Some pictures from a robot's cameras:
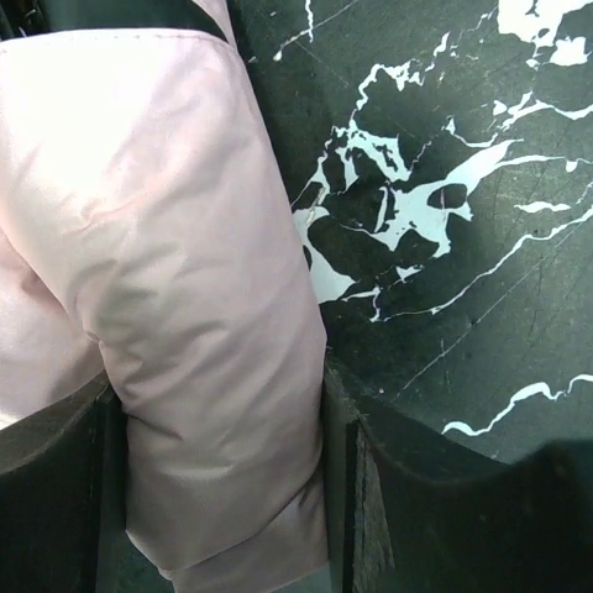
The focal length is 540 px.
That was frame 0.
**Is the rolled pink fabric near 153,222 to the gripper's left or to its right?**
left

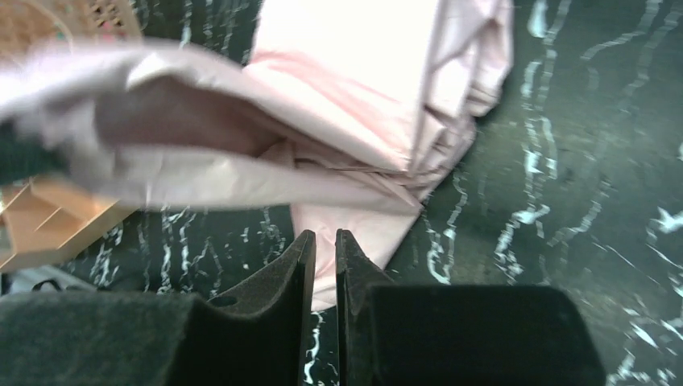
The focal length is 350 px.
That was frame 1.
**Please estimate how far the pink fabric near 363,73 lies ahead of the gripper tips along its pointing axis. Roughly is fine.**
10 cm

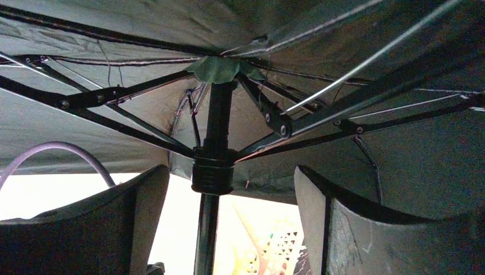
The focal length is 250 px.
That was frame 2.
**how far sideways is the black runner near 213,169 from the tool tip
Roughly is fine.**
left 1 cm

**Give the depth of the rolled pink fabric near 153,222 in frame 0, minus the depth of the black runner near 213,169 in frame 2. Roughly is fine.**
-6 cm

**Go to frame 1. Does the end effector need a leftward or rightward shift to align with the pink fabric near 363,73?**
right

